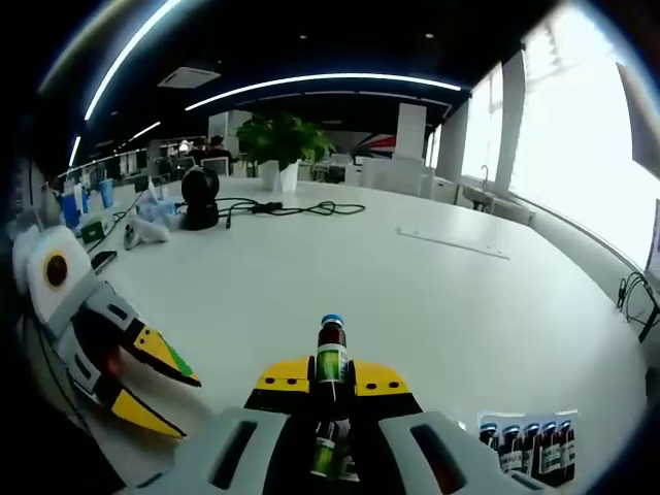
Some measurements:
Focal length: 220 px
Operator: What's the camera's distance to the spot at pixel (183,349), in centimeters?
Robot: 15.3 cm
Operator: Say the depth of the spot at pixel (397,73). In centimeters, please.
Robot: 295.6 cm
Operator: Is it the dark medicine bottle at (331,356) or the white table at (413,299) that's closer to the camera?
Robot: the dark medicine bottle
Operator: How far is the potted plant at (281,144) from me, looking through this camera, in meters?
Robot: 0.682 m
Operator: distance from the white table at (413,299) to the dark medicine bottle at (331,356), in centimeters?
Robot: 19.1 cm
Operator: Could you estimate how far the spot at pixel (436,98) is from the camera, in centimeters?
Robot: 371.2 cm
